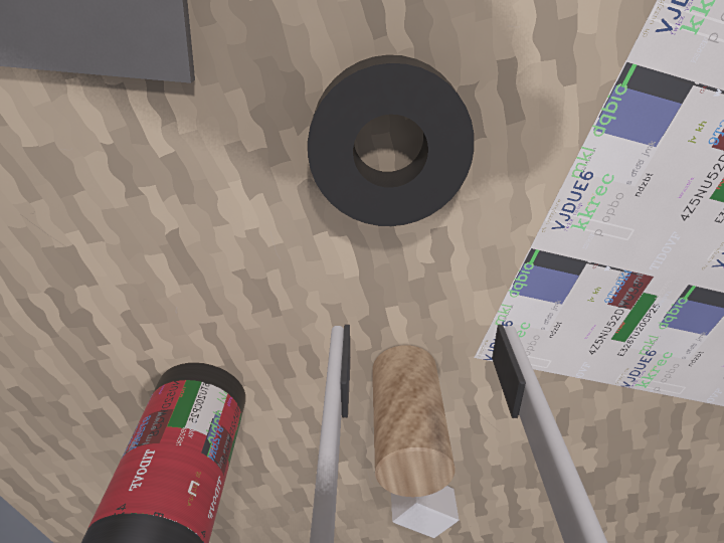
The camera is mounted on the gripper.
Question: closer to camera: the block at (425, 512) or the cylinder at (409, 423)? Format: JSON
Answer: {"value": "cylinder"}

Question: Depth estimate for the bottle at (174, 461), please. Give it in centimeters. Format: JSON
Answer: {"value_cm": 24.1}

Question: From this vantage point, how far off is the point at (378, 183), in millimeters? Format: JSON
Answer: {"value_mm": 216}

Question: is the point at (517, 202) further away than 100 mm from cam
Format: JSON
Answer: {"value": true}

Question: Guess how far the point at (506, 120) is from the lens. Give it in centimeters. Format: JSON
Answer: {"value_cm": 21.7}

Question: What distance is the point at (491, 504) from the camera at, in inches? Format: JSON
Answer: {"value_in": 14.9}

